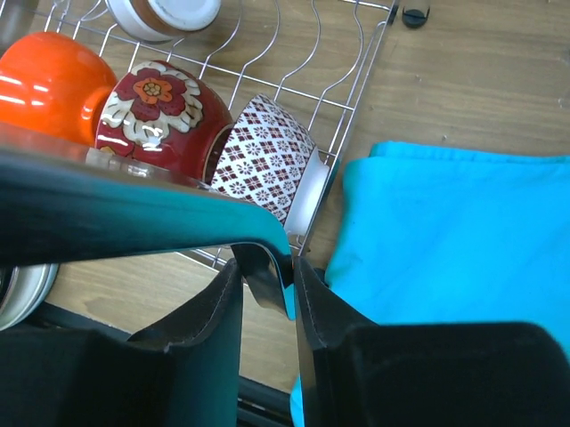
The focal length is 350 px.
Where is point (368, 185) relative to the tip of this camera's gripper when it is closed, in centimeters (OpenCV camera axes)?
(7.0, -4.3, 12.7)

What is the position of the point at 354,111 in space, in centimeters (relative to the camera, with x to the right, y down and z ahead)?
(6.3, -9.8, 32.9)

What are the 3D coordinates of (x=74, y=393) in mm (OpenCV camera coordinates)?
(-20, 17, 33)

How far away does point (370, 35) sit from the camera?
1.084 ft

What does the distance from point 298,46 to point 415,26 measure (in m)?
0.11

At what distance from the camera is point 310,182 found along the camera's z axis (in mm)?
231

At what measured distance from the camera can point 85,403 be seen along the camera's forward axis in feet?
0.11

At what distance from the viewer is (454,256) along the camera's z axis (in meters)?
0.28

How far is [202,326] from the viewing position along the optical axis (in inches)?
2.97

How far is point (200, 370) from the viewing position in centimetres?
6.5

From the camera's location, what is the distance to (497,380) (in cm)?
3.1

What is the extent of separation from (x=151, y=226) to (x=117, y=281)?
37.7cm

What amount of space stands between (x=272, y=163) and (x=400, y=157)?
0.376 ft

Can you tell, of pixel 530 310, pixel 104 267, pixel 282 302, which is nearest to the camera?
pixel 282 302

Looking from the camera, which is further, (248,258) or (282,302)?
(282,302)

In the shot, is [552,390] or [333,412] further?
[333,412]

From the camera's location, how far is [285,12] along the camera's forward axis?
1.153 feet

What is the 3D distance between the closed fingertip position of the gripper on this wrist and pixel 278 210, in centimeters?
7.3

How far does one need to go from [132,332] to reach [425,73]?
0.40 metres

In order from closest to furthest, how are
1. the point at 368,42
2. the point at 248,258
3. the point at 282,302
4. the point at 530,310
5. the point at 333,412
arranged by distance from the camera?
the point at 333,412, the point at 248,258, the point at 282,302, the point at 530,310, the point at 368,42

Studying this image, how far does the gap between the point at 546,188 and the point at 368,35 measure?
20.5 centimetres

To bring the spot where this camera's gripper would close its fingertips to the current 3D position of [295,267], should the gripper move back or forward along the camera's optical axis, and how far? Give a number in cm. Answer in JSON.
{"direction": "back", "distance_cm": 2.0}

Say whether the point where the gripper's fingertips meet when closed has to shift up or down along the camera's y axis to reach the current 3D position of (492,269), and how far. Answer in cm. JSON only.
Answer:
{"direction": "down", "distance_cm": 2.4}

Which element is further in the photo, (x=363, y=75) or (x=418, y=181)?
(x=363, y=75)

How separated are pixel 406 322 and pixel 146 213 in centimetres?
27.0

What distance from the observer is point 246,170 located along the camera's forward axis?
0.21 m

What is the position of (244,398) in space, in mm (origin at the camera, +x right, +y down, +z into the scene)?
(-43, 184, 349)
